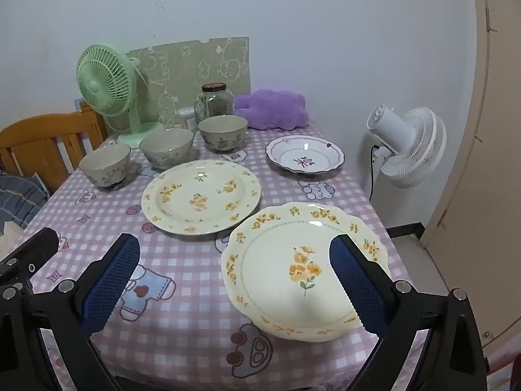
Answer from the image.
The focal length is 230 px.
<question>Would getting the cream yellow-flowered plate near (281, 280) to the green fan near (106, 80) involve moving it closer to the camera or farther from the camera?
[a] farther
[b] closer</question>
<answer>[a] farther</answer>
<question>Toward which side of the frame must the green fan near (106, 80) be moved to get to the white red-rimmed plate near (296, 154)? Choose left or right.
[a] right
[b] left</question>
<answer>[a] right</answer>
<question>If the white red-rimmed plate near (296, 154) is the reference, is the cream yellow-flowered plate near (281, 280) farther from the camera or closer?
[a] farther
[b] closer</question>
<answer>[b] closer</answer>
<question>Moving the cream yellow-flowered plate near (281, 280) so it sits at the purple plush near (266, 109): farther from the camera, or closer to the camera?
[a] farther
[b] closer</question>
<answer>[a] farther</answer>
